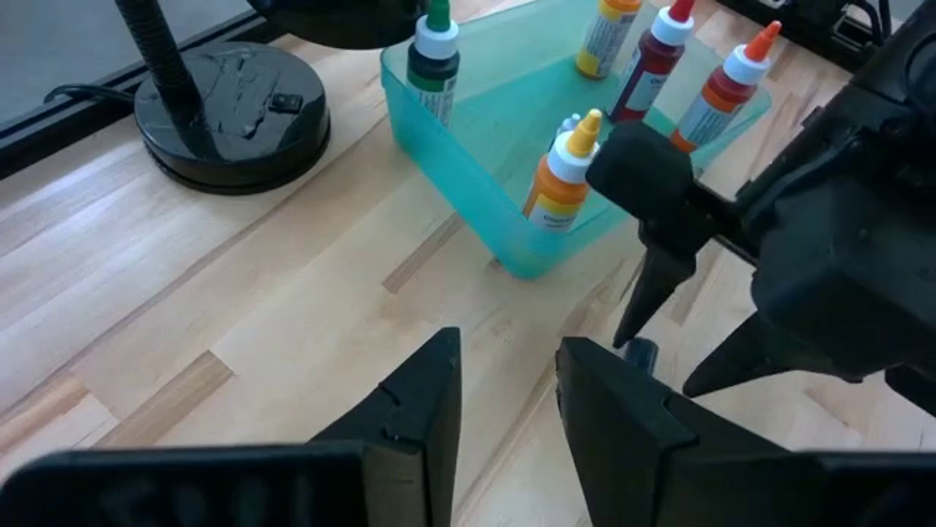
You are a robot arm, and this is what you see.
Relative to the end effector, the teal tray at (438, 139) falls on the left.
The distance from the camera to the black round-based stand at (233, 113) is 320 mm.
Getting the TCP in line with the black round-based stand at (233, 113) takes 174 mm left and 45 mm up.
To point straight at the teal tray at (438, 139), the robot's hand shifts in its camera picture up.
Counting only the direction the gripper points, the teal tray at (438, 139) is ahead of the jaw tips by 221 mm.
